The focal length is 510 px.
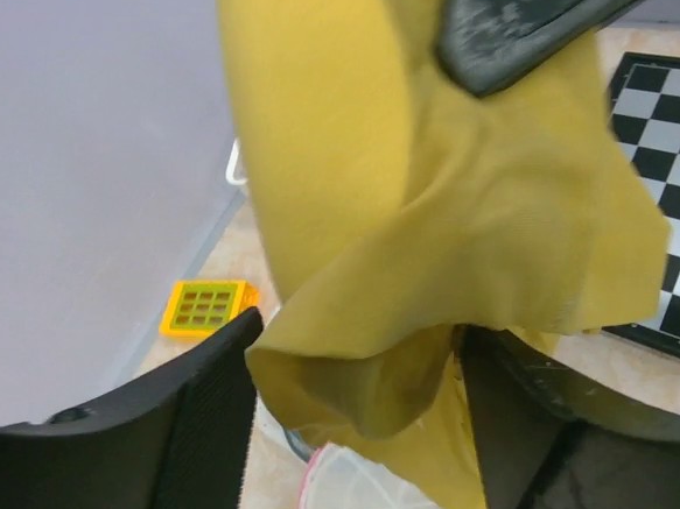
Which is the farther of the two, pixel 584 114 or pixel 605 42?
pixel 605 42

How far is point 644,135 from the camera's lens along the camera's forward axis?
1.586 ft

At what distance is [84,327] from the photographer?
557mm

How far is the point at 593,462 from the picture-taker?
0.06 meters

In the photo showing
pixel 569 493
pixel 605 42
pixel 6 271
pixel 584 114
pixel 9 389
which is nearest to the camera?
pixel 569 493

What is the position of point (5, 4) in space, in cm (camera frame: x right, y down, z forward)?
(-27.4, -20.5, 42.1)

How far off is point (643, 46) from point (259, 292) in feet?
1.71

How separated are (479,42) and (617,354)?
0.41 meters

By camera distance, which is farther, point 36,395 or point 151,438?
point 36,395

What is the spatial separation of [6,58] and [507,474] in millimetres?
503

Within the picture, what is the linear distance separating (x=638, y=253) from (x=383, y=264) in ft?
0.21

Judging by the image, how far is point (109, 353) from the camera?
0.59m

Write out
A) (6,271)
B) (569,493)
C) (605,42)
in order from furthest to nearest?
(605,42), (6,271), (569,493)

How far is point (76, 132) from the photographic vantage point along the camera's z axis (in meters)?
0.49

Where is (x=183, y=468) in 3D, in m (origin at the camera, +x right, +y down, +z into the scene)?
(-0.025, 0.035, 0.083)

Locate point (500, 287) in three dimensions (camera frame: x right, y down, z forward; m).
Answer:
(0.030, 0.006, 0.094)

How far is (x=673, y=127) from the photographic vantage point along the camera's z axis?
0.48 metres

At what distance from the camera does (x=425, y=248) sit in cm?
8.5

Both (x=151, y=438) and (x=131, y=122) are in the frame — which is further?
(x=131, y=122)

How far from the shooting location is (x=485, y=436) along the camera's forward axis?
11.6 cm

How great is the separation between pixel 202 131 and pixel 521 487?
59.8 cm

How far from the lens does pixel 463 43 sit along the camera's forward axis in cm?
8.9
